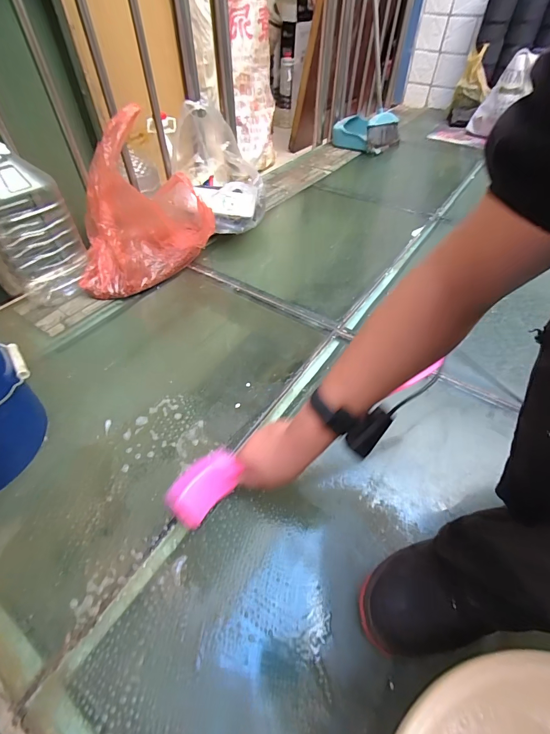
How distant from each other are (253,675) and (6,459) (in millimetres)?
452

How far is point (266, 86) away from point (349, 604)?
191.6cm

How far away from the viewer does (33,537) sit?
0.46 meters

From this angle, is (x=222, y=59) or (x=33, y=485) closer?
(x=33, y=485)

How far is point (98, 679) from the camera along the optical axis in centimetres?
36.7

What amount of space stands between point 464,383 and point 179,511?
53.8cm

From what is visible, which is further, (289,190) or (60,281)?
(289,190)

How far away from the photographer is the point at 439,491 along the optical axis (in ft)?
1.66

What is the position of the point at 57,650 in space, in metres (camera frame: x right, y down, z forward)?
(-0.242, 0.317, 0.383)

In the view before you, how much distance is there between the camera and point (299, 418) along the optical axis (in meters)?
0.40

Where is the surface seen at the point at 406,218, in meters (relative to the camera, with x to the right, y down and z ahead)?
(0.429, -0.486, 1.120)

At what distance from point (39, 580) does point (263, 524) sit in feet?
0.94

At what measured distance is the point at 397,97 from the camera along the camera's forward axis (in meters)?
2.20

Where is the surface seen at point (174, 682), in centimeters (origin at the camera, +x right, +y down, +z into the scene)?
(-10.6, 33.4, 36.3)

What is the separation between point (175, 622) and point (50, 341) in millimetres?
591

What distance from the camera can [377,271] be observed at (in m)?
0.90

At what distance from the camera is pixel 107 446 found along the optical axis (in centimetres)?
54.8

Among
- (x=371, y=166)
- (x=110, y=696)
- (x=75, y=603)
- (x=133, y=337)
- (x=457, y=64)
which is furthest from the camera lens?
(x=457, y=64)

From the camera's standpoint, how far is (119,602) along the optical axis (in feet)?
1.35

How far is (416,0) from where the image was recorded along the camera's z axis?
71.25 inches

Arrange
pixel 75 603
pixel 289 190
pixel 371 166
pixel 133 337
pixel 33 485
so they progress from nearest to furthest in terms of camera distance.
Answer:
1. pixel 75 603
2. pixel 33 485
3. pixel 133 337
4. pixel 289 190
5. pixel 371 166

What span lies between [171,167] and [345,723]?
129.8cm

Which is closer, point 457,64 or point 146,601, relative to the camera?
point 146,601
